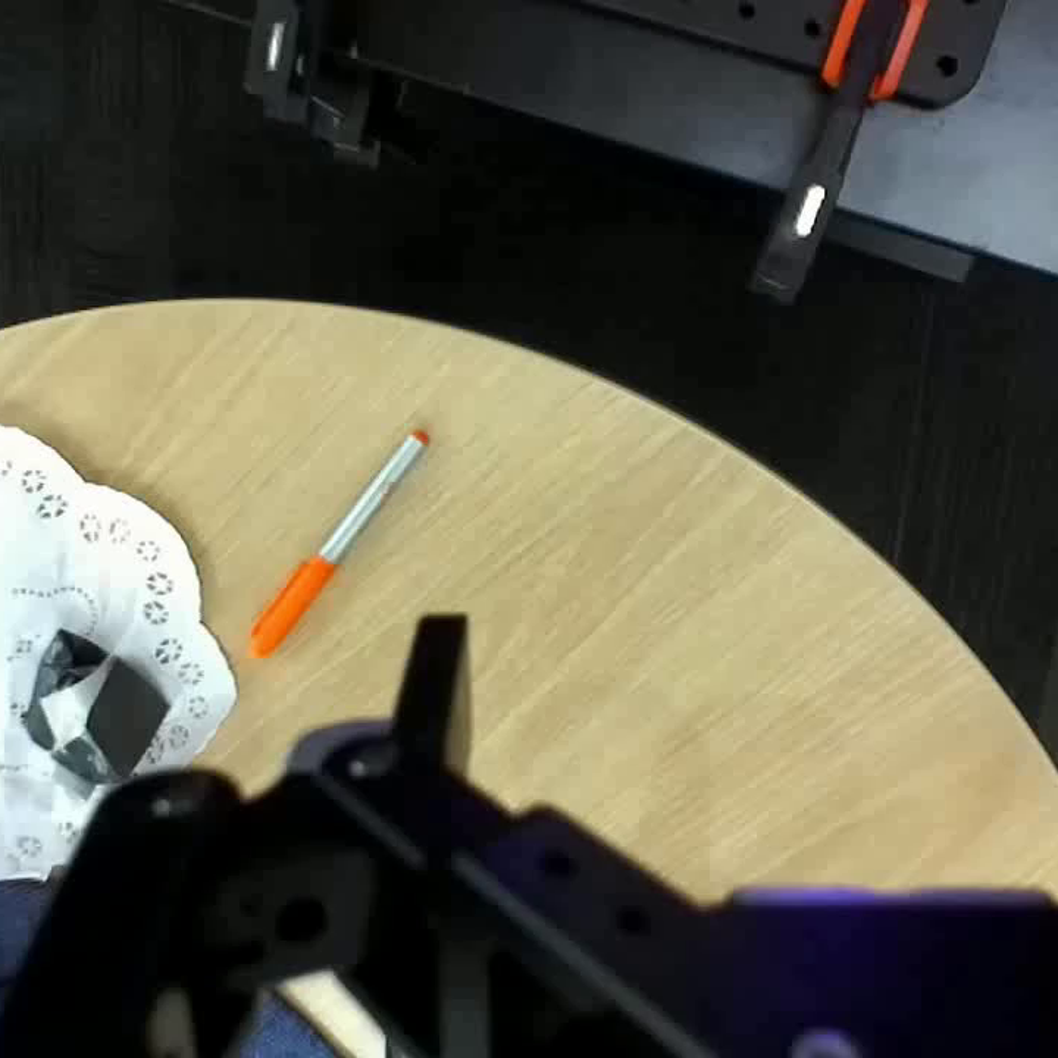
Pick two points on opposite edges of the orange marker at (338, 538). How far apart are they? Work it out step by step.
True span: about 13.6 cm
Opposite edges: (252, 653), (419, 431)
Span in pixels = sqrt((419 - 252)^2 + (653 - 431)^2) = 278 px
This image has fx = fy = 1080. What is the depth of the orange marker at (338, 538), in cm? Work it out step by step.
Distance from the camera = focal length * true span / span in pixels = 1080 * 13.6 / 278 = 52.8 cm
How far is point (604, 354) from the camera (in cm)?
129.4
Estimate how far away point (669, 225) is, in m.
1.256
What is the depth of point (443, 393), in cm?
49.7
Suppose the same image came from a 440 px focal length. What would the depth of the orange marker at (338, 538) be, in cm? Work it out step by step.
Distance from the camera = focal length * true span / span in pixels = 440 * 13.6 / 278 = 21.5 cm
